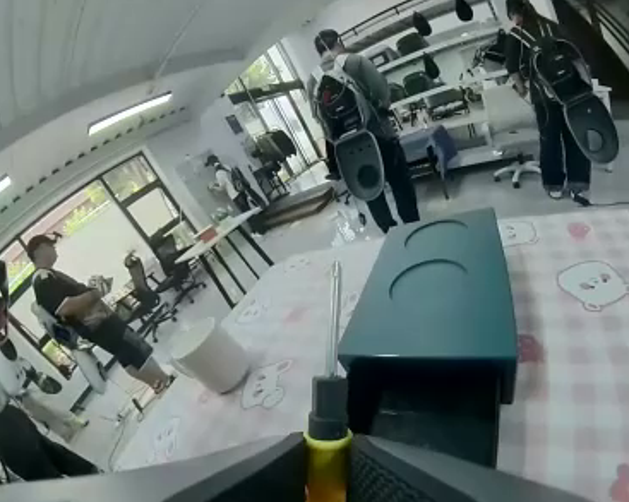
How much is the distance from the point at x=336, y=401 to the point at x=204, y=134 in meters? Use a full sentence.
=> The point at x=336, y=401 and the point at x=204, y=134 are 6.24 m apart.
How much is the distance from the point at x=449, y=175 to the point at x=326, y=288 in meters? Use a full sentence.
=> The point at x=449, y=175 and the point at x=326, y=288 are 3.06 m apart.
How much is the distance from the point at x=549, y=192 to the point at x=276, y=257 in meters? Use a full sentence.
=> The point at x=549, y=192 and the point at x=276, y=257 are 2.98 m apart.
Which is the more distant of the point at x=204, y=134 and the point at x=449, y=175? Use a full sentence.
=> When the point at x=204, y=134 and the point at x=449, y=175 are compared by camera distance, the farther is the point at x=204, y=134.
